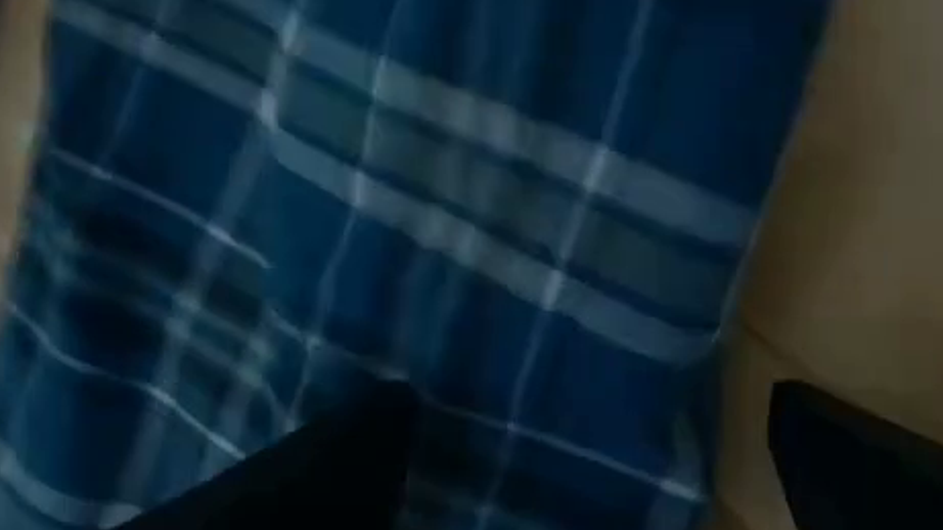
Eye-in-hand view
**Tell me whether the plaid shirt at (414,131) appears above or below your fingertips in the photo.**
Above

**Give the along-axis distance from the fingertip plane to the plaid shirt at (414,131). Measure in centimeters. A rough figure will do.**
Approximately 2 centimetres

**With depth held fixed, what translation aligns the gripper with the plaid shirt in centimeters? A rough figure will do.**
Left by 3 centimetres; up by 4 centimetres

